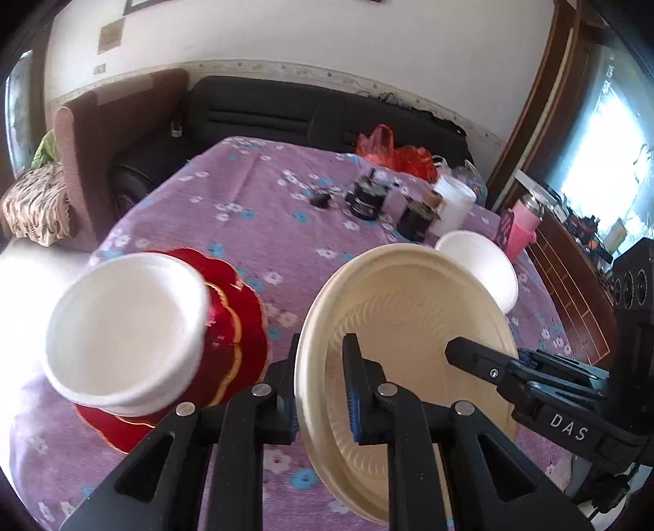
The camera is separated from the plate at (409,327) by 15.4 cm.
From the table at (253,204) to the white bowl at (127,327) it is 28.3 cm.
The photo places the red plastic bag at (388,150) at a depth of 101.1 cm.
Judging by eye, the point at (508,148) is 118.7 cm from the camera.
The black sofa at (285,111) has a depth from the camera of 118.4 cm.
